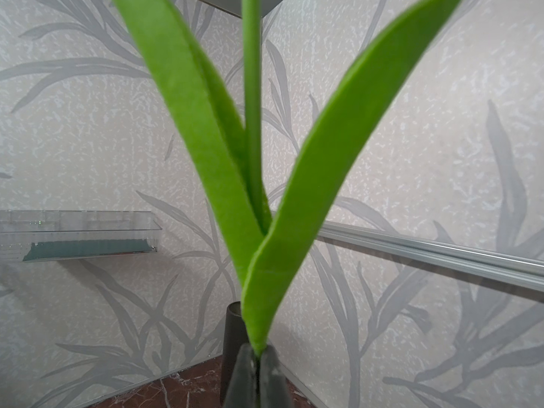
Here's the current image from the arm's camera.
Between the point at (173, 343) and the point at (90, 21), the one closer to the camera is the point at (90, 21).
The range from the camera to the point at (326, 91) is 23.4 inches.
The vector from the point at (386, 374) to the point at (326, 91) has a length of 22.2 inches.
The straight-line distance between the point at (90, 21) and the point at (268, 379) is 29.7 inches.
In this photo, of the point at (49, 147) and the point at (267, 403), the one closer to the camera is the point at (267, 403).
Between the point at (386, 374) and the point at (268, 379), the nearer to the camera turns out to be the point at (268, 379).
